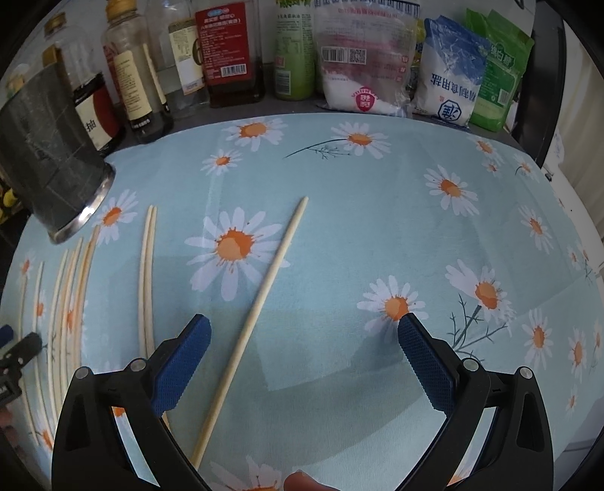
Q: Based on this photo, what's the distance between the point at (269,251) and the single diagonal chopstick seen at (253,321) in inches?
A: about 1.7 inches
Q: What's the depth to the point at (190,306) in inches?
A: about 4.7 inches
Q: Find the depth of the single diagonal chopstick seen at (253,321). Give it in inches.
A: about 4.6 inches
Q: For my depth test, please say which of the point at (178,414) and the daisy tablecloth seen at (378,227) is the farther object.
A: the daisy tablecloth seen at (378,227)
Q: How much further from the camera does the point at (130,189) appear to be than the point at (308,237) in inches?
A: about 1.1 inches
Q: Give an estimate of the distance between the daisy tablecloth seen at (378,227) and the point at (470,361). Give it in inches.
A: about 4.1 inches
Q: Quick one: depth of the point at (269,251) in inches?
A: about 5.5 inches
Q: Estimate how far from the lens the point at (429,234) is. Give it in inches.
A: about 5.8 inches
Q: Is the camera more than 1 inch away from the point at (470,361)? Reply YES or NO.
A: YES
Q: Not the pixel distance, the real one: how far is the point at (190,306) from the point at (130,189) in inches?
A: about 5.7 inches
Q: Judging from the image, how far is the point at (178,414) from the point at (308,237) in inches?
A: about 5.1 inches
